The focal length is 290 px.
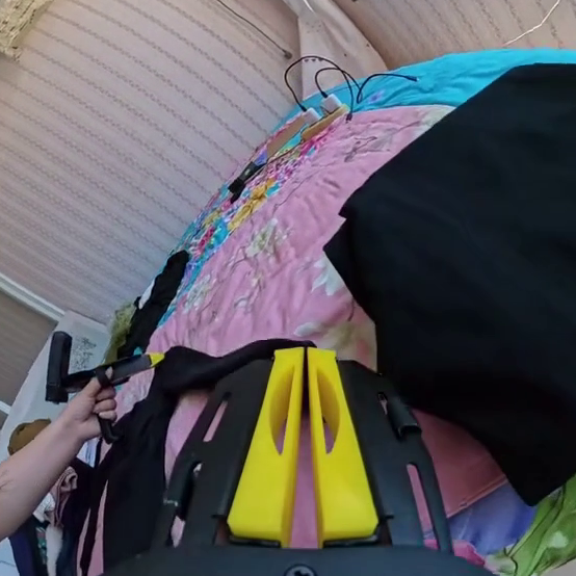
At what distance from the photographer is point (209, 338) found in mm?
824

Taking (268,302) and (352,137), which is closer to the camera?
(268,302)

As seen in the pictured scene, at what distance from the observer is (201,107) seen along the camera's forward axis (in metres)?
2.443

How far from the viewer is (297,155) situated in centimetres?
141.5

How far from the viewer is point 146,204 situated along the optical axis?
2.773 meters

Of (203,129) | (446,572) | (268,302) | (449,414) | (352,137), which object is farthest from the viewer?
(203,129)

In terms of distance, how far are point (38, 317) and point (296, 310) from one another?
3814 mm

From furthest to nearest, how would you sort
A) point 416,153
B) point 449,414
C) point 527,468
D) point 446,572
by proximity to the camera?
point 416,153 → point 449,414 → point 527,468 → point 446,572

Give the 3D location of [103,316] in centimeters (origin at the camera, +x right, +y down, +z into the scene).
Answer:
(-227.4, 25.6, 322.5)

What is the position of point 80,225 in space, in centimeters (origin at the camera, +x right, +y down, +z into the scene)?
(-216.6, -76.0, 268.4)

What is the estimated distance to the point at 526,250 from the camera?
0.191 m

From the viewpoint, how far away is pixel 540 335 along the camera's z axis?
0.465ft

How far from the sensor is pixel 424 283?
8.87 inches

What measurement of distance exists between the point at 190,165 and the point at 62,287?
2035 mm

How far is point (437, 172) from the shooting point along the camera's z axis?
1.032ft

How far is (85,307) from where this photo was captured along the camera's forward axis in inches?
122.54

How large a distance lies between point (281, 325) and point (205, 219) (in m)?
1.937

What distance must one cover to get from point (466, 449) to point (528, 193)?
25.1cm

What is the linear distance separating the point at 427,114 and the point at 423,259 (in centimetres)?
65.8

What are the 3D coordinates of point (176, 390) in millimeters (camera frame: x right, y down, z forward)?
(-300, 259, 711)

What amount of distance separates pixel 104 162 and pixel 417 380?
3.228 m

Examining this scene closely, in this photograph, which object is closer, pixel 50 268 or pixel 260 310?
pixel 260 310

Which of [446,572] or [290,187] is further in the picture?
[290,187]
